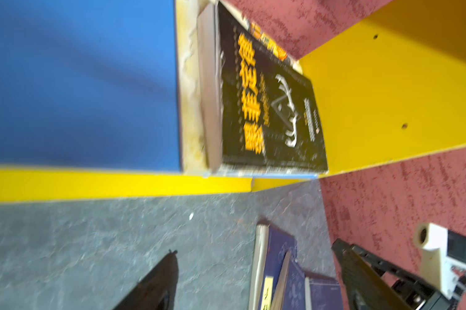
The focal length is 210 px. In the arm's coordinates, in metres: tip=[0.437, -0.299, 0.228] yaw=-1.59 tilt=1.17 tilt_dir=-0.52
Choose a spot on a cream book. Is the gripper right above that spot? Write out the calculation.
Cream book: pixel (190, 87)
Where the gripper would land: (104, 262)
Offset right in the image ≈ -0.013 m (measured parallel to the ground, though from here the point appears right of the landing spot)
Offset up in the image ≈ 0.125 m
Image right, in the arm's axes = (cos(yaw), sin(yaw)) = (cos(-1.59), sin(-1.59)) = (-0.019, -1.000)
Image up, in the arm's axes = (-sin(yaw), cos(yaw)) = (1.000, -0.019)
Move = offset right * image right + offset up * image up = -0.013 * (-0.019, -1.000) + 0.125 * (1.000, -0.019) = (0.125, 0.011) m
Goal = tip + move = (0.437, -0.299) + (0.125, 0.011) = (0.562, -0.288) m
Distance to move = sqrt(0.125^2 + 0.011^2) = 0.125 m
Lined up (within 0.02 m)? 0.125 >= 0.02, so no
